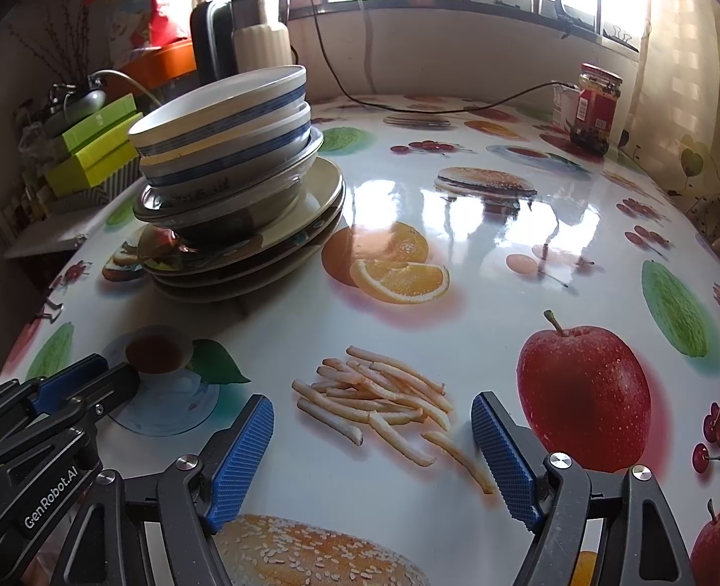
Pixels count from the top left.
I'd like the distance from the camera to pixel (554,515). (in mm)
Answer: 45 millimetres
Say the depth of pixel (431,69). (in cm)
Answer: 49.4 centimetres
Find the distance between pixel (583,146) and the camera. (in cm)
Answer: 33.0 centimetres
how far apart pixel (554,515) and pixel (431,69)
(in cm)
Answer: 67.9 centimetres
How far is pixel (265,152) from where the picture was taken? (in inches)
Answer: 5.5 inches
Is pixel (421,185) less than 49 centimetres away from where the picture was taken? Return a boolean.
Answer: true
